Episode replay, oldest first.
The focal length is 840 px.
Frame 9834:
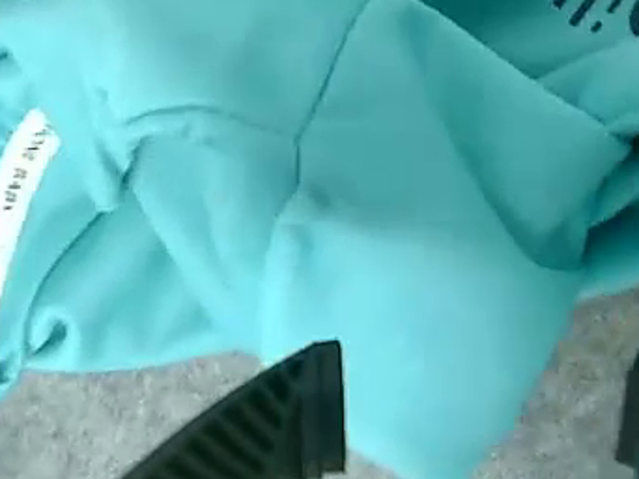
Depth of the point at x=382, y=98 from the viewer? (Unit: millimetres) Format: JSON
{"estimate_mm": 151}
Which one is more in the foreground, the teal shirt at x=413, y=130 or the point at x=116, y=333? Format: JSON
{"estimate": "teal shirt at x=413, y=130"}
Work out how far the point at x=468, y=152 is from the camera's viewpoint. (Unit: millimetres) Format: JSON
{"estimate_mm": 149}
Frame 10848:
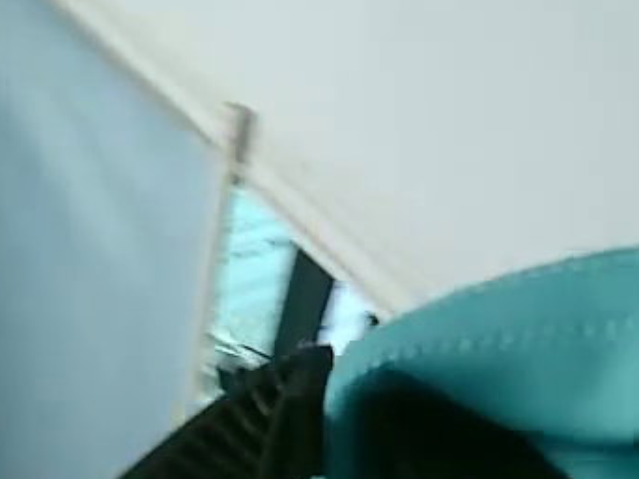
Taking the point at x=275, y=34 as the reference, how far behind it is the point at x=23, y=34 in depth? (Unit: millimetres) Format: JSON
{"estimate_mm": 312}
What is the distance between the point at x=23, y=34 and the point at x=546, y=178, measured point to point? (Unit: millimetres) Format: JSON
{"estimate_mm": 748}
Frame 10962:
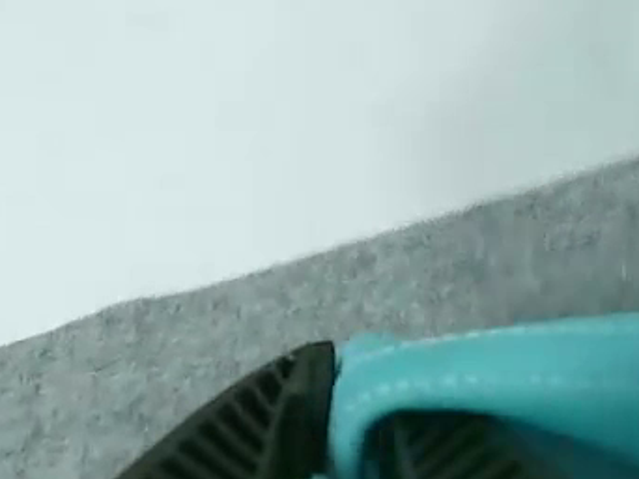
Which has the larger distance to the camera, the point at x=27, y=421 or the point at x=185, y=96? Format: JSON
{"estimate": "point at x=27, y=421"}
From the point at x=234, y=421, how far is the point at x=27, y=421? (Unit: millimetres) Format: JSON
{"estimate_mm": 196}
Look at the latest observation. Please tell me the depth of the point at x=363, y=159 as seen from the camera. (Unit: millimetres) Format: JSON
{"estimate_mm": 263}
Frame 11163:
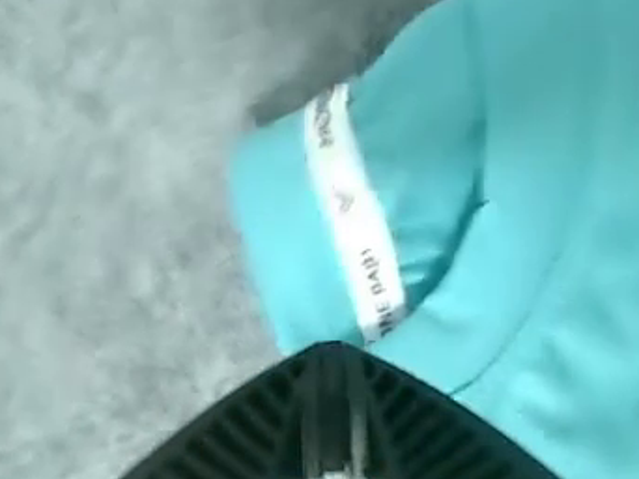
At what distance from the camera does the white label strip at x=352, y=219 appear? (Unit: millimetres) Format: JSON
{"estimate_mm": 174}
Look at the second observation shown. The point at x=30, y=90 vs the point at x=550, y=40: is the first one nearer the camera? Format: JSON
{"estimate": false}
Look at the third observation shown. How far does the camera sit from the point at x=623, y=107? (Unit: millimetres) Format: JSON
{"estimate_mm": 252}
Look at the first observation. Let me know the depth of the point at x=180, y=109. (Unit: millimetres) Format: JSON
{"estimate_mm": 158}
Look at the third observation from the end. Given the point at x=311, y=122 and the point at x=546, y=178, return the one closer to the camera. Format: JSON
{"estimate": "point at x=546, y=178"}
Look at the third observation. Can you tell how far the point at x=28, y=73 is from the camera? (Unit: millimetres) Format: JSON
{"estimate_mm": 238}
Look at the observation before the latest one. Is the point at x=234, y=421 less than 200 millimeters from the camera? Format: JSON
{"estimate": true}
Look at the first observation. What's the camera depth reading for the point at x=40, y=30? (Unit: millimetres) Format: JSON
{"estimate_mm": 174}
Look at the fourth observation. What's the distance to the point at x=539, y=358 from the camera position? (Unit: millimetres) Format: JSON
{"estimate_mm": 179}
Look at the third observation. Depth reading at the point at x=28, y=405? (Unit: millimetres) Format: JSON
{"estimate_mm": 292}
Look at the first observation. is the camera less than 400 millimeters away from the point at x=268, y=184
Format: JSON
{"estimate": true}
